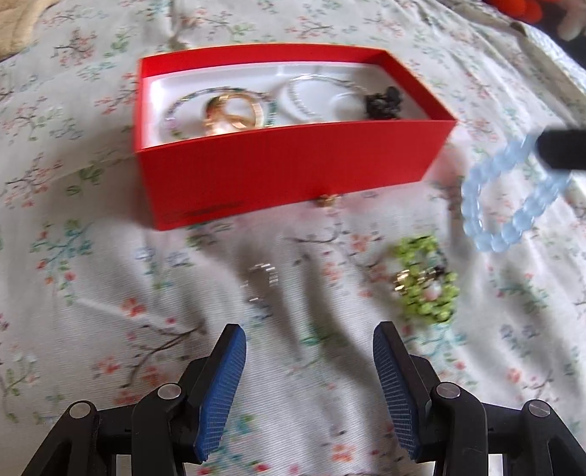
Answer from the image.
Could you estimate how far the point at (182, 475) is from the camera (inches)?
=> About 2.0 inches
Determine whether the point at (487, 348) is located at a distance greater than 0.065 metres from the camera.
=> Yes
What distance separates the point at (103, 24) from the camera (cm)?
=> About 24.4 centimetres
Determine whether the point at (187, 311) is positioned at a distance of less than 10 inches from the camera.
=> Yes
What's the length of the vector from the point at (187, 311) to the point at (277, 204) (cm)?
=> About 7.7 centimetres
